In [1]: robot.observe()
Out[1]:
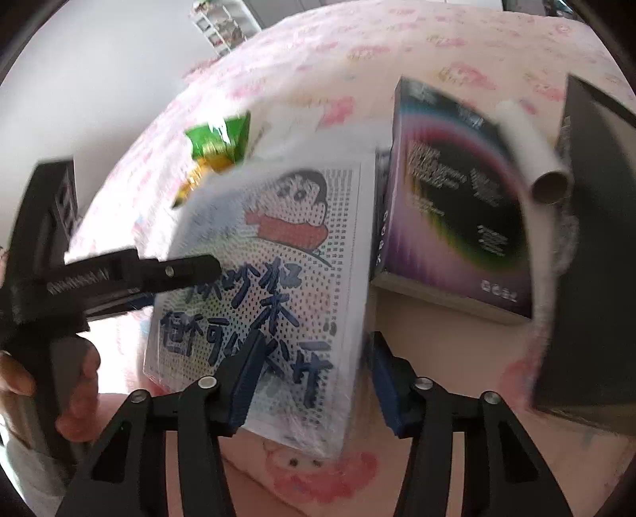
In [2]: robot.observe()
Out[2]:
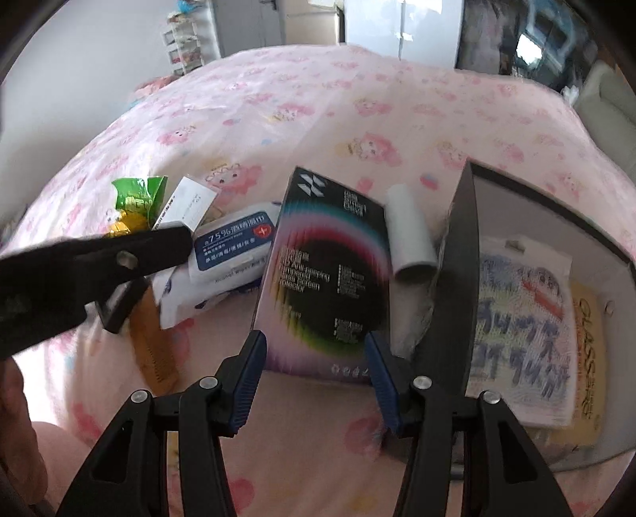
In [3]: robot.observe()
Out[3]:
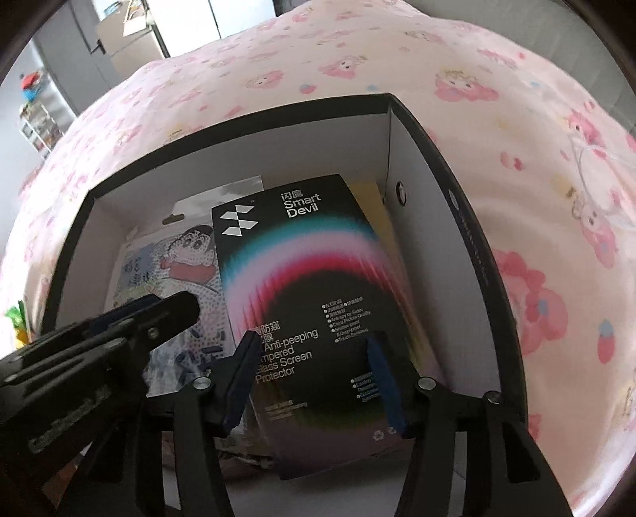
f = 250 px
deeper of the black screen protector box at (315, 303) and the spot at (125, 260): the spot at (125, 260)
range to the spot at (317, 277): 14.1 cm
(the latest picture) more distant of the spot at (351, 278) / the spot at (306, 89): the spot at (306, 89)
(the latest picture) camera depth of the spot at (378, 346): 10.3 cm
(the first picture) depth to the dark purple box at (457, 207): 11.4 cm
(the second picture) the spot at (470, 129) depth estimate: 38.4 cm
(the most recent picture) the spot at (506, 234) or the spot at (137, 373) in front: the spot at (137, 373)
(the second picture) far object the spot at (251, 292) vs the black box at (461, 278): the spot at (251, 292)
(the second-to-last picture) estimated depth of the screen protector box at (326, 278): 17.8 cm
